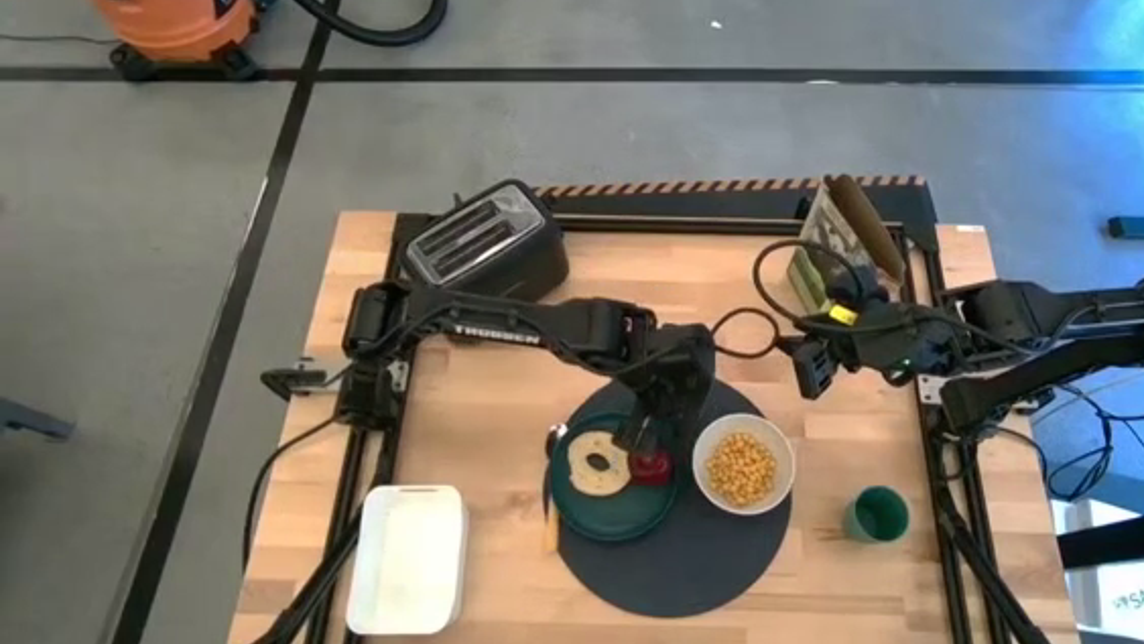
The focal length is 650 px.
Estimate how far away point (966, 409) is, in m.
0.91
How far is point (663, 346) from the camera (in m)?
0.73
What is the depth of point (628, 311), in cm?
74.6
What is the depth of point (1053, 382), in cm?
80.9
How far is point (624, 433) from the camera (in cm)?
83.1
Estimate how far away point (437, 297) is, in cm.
67.7
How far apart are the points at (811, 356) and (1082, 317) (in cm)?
25.4
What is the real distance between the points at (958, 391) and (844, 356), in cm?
31.2
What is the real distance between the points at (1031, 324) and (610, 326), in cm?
40.7
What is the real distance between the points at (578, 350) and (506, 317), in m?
0.08
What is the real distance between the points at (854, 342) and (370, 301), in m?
0.53
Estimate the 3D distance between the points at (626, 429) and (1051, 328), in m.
0.48
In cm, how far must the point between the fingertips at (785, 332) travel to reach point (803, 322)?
2.6
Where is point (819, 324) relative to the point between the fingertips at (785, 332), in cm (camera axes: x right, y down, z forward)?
3.9, -1.0, -1.3
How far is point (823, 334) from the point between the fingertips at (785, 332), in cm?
4.6
